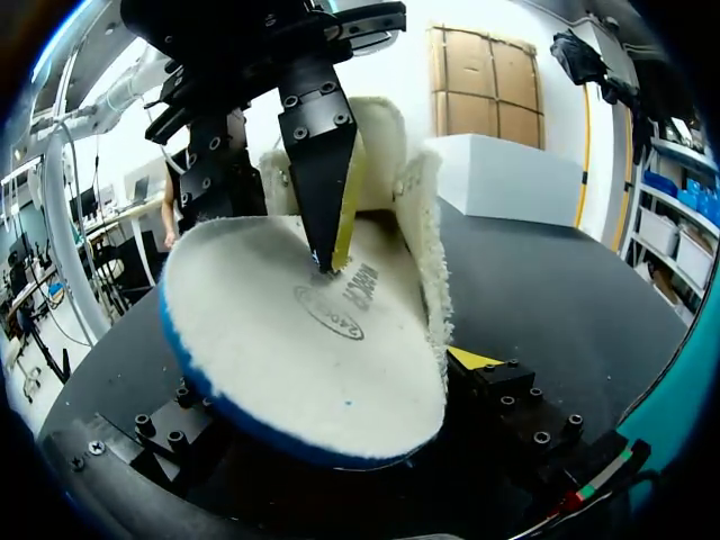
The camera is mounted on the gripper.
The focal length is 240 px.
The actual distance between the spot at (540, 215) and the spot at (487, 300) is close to 0.34 metres.
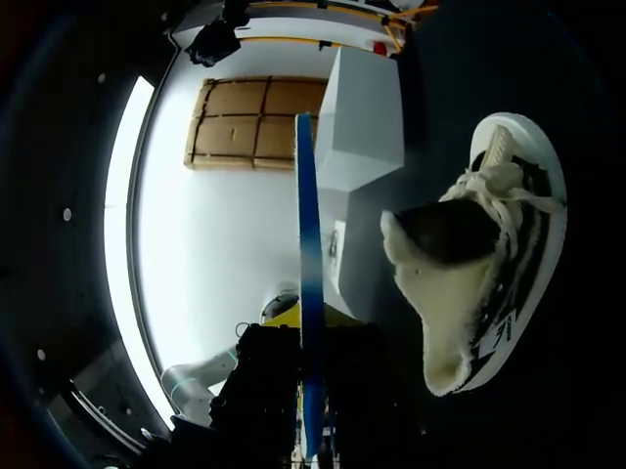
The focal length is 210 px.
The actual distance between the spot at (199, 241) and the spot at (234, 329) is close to 0.80 metres.
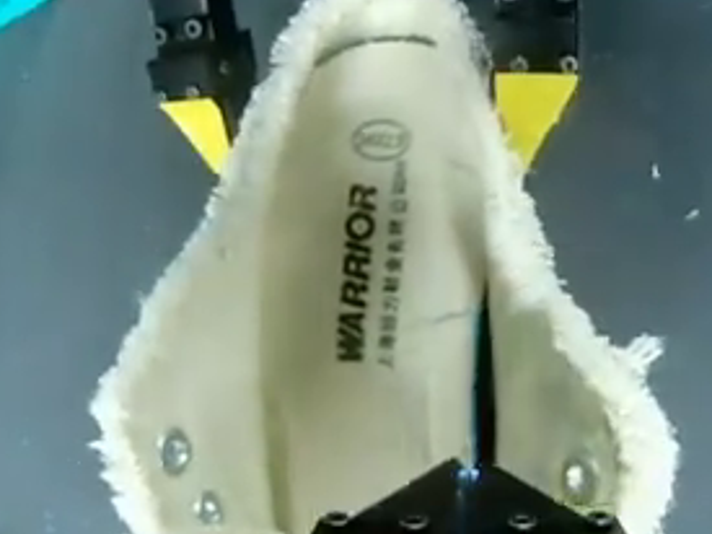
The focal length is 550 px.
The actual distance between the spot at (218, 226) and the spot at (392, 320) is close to 0.05 metres.
